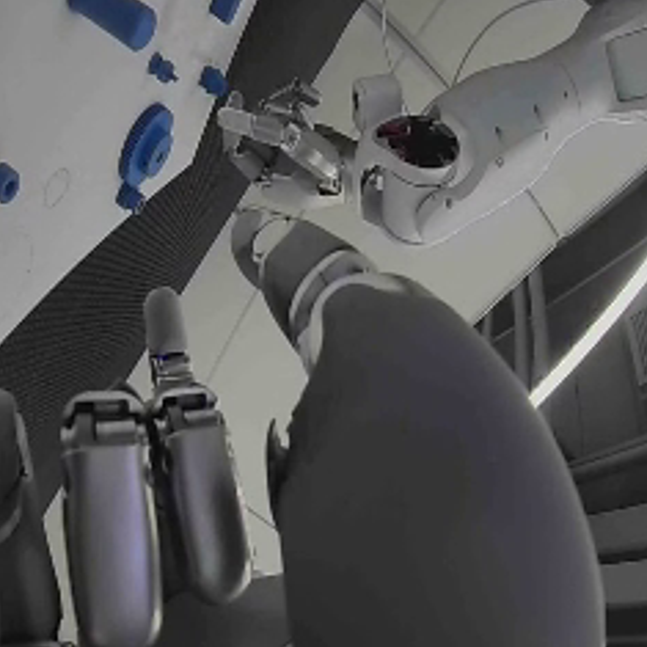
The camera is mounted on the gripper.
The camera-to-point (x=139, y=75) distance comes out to 22 cm.
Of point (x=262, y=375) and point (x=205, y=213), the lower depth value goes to point (x=205, y=213).
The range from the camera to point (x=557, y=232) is 148 cm.
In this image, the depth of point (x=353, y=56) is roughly 138 cm.
